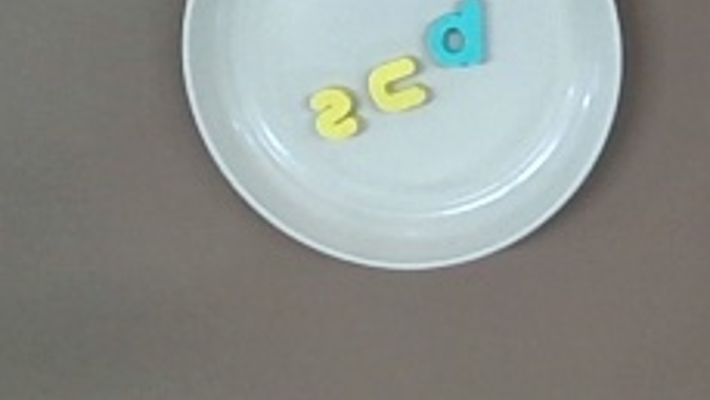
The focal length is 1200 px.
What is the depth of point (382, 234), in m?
0.57
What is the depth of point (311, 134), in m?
0.57
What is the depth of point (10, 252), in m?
0.60
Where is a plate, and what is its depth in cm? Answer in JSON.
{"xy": [404, 23], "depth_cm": 55.6}
